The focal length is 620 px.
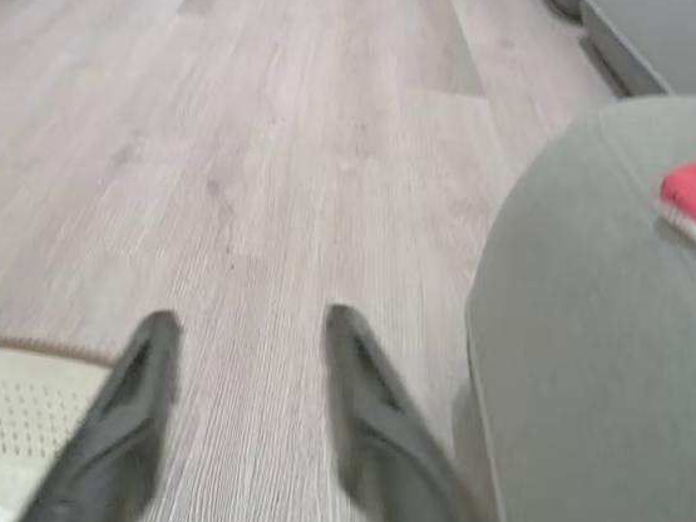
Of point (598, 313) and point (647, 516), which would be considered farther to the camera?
point (598, 313)

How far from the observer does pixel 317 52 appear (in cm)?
145.0

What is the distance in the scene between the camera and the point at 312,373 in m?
0.715

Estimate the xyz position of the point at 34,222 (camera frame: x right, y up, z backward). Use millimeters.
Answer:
(-447, 52, -838)

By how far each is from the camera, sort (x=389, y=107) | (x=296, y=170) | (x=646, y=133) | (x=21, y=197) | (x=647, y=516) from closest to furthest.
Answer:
(x=647, y=516)
(x=646, y=133)
(x=21, y=197)
(x=296, y=170)
(x=389, y=107)

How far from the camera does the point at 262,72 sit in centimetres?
133.5

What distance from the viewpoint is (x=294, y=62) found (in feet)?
4.589

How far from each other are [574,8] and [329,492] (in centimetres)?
161.6

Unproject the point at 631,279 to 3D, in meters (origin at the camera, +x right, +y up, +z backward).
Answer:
(0.159, -0.010, -0.389)

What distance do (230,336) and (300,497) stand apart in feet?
0.692

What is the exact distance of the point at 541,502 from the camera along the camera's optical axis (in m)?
0.426

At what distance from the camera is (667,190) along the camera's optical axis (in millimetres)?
381

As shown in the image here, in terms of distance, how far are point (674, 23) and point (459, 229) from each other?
61.1 cm

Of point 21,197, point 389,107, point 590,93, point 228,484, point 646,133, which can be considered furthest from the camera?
point 590,93

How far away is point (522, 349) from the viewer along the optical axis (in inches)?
19.30

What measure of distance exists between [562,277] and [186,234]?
0.562 m

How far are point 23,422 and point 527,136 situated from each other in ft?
3.329

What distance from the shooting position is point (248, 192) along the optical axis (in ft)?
3.195

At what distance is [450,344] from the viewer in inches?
30.75

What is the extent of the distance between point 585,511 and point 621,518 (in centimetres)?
3.4

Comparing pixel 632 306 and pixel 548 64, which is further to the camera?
pixel 548 64

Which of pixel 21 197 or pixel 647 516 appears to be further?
pixel 21 197

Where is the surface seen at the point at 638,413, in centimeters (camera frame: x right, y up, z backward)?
(14.4, -7.6, -34.6)
